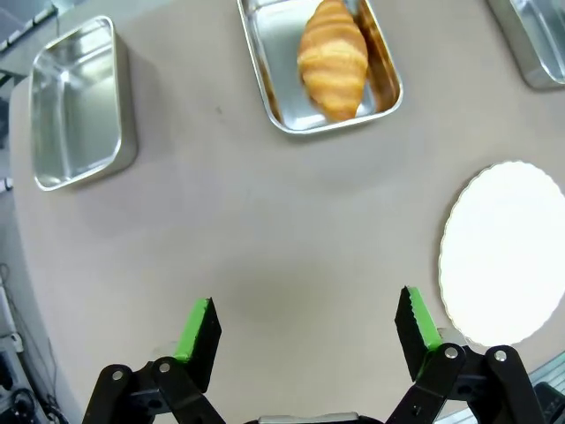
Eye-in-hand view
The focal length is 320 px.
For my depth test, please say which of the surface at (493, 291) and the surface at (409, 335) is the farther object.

The surface at (493, 291)

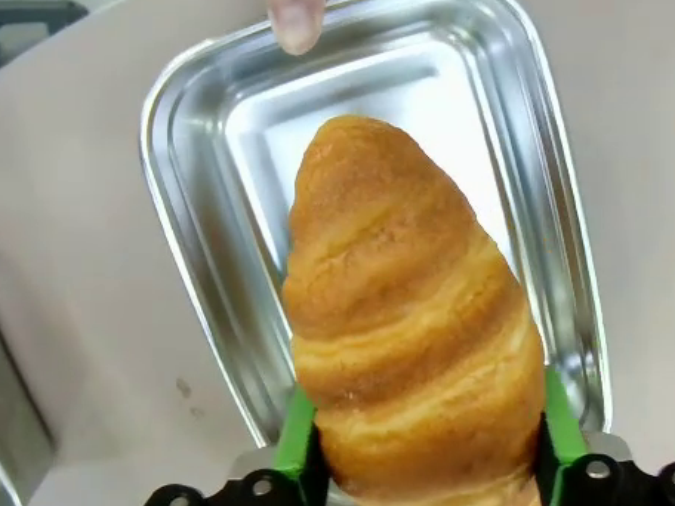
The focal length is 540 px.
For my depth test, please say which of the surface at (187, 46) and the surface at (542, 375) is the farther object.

The surface at (187, 46)

